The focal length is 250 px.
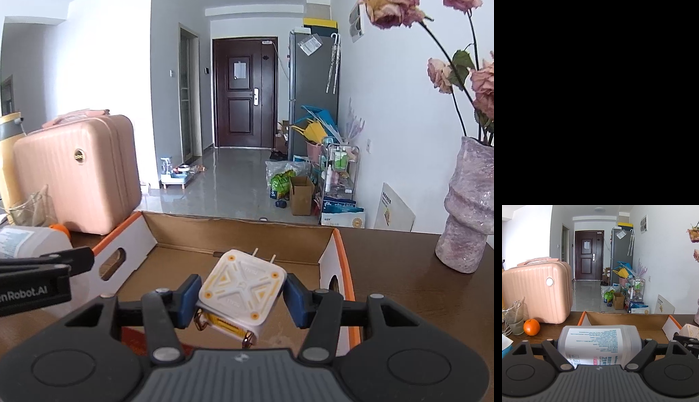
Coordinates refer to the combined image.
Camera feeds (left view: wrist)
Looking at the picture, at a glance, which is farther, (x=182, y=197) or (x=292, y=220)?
(x=182, y=197)

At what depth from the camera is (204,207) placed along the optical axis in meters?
2.449

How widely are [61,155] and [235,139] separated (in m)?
4.459

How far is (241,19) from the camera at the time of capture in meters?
3.692

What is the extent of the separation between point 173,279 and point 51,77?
3722mm

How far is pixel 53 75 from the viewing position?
2355 mm

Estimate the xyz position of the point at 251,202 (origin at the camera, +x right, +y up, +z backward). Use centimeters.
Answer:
(4.8, -1.4, -255.4)

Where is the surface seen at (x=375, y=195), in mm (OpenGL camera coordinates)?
(796, 43, -1440)

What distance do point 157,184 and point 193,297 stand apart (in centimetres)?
291.9

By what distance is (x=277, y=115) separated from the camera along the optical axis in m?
4.405

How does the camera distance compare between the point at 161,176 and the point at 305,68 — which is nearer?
the point at 305,68

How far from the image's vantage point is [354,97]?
6.349 ft

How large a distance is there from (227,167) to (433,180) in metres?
3.009

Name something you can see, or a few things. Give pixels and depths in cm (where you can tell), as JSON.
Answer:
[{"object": "open cardboard box", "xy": [242, 243]}, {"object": "white-and-yellow cube plug", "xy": [242, 289], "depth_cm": 12.0}]

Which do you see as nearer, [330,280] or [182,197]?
[330,280]

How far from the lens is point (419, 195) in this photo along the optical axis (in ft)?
2.953

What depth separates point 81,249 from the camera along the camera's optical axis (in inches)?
5.90

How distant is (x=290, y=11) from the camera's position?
3360mm
